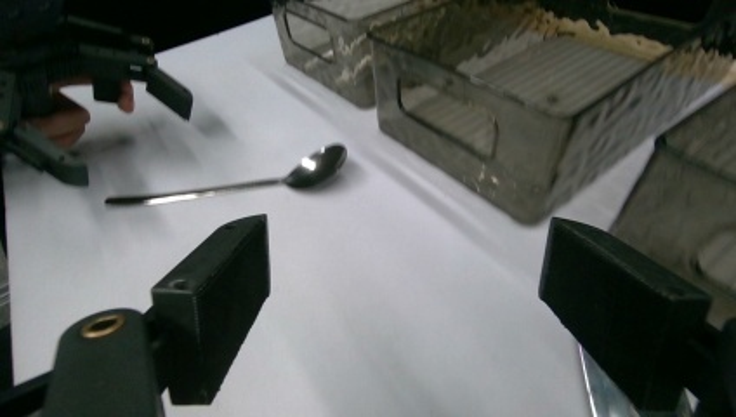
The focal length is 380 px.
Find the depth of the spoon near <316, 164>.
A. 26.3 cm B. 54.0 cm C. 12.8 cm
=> A
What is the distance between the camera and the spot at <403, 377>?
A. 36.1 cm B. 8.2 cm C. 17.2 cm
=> C
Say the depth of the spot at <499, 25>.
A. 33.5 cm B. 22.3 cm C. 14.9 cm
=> A
